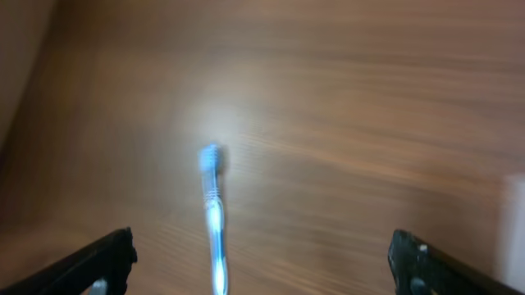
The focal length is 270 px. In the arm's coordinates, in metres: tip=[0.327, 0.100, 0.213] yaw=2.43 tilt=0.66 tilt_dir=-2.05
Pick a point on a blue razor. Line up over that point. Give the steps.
Blue razor: pixel (210, 152)
Spot straight below the gripper: (296, 211)
Offset right in the image ≈ -0.107 m
Offset up in the image ≈ 0.072 m
Image right, in the arm's axes = (cos(yaw), sin(yaw)) = (cos(2.43), sin(2.43)) = (-0.757, 0.653)
Image up, in the arm's axes = (-sin(yaw), cos(yaw)) = (-0.653, -0.757)
Move = offset right × image right + offset up × image up = -0.107 × (-0.757, 0.653) + 0.072 × (-0.653, -0.757) = (0.034, -0.124) m
New position = tip + move = (0.327, 0.100) + (0.034, -0.124) = (0.361, -0.024) m
Length of the move = √(0.034² + (-0.124)²) = 0.129 m
Lined up before moving (within 0.02 m)? 0.129 ≥ 0.02, so no
